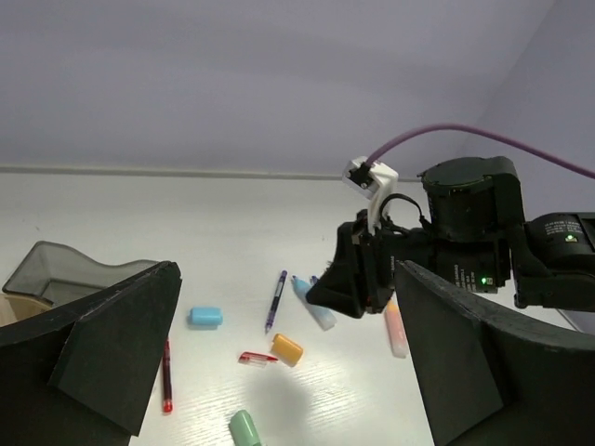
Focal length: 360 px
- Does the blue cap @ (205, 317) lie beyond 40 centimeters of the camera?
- yes
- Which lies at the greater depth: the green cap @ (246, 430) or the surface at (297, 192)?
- the surface at (297, 192)
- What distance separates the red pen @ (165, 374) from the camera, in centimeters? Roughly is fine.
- about 42 centimeters
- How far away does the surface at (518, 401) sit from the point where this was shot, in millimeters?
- about 67 millimeters
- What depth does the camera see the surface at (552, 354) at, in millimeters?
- about 58 millimeters
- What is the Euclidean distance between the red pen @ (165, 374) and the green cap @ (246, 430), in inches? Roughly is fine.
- about 4 inches
